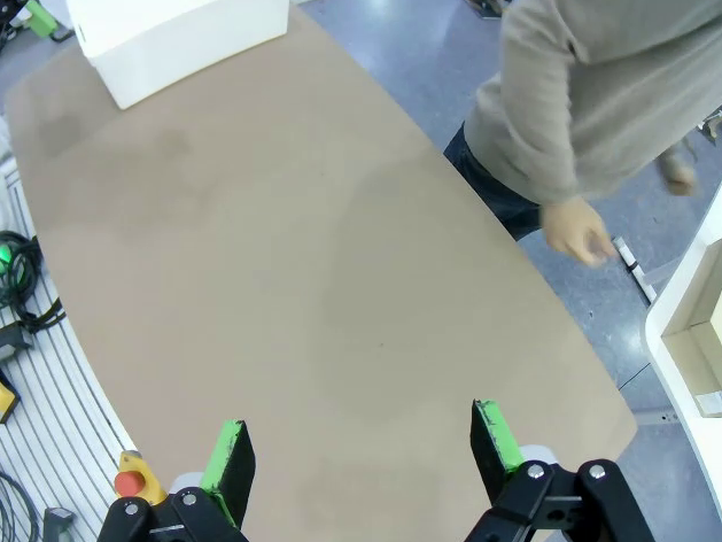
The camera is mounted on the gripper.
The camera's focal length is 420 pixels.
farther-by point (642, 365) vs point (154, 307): 848 millimeters
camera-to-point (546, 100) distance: 414 millimeters
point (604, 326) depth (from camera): 1402 millimeters
